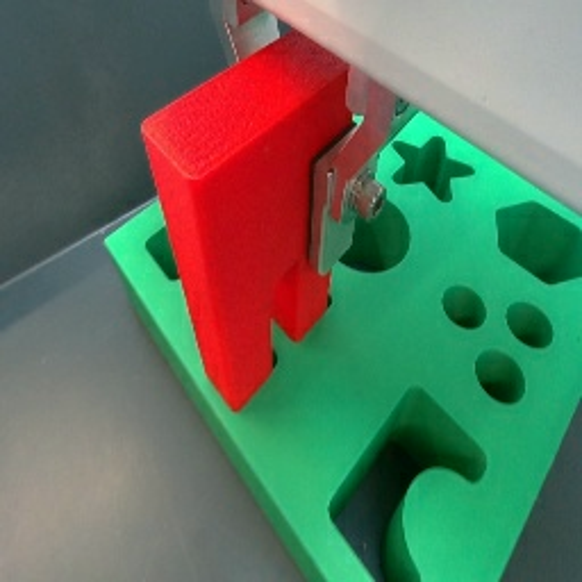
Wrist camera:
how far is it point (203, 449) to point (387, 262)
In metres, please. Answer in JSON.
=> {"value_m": 0.152}
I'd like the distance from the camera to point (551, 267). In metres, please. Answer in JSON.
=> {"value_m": 0.230}
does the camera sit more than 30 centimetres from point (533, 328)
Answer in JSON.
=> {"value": false}
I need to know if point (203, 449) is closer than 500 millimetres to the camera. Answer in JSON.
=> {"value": true}
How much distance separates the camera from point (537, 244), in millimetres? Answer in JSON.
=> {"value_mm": 231}
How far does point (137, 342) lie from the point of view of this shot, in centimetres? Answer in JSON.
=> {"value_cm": 23.8}
